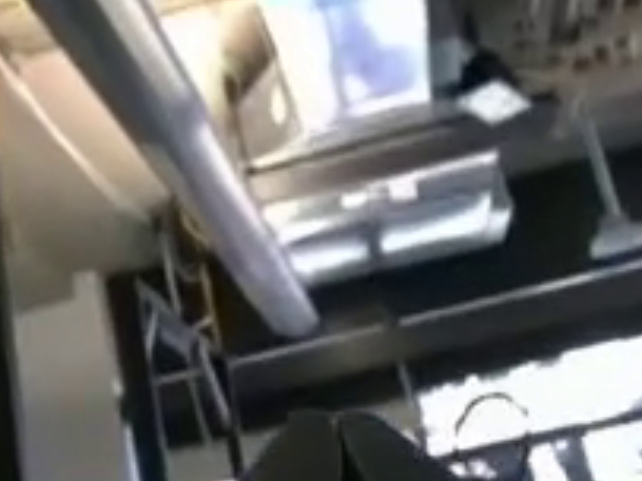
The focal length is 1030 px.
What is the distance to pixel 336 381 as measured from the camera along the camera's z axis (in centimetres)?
505.2

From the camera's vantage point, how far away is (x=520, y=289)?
4.98 m

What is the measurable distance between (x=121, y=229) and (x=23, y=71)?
114.0cm

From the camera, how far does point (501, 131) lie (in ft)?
14.71

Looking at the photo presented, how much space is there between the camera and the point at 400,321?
16.576ft

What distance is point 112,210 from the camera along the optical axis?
4318mm

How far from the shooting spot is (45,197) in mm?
4144

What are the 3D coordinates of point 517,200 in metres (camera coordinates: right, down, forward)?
(0.952, -0.190, 5.160)

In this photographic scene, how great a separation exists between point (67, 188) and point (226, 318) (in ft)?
4.41

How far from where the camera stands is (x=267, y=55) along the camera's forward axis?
360.8cm

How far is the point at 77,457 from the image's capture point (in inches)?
176.44

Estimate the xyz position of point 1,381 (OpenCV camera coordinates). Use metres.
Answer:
(-0.270, 0.119, 0.852)

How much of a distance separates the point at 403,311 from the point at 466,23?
1686 millimetres

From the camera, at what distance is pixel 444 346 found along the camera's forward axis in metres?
4.99

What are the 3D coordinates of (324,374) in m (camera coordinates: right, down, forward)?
(0.008, 0.662, 5.071)

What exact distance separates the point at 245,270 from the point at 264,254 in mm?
146
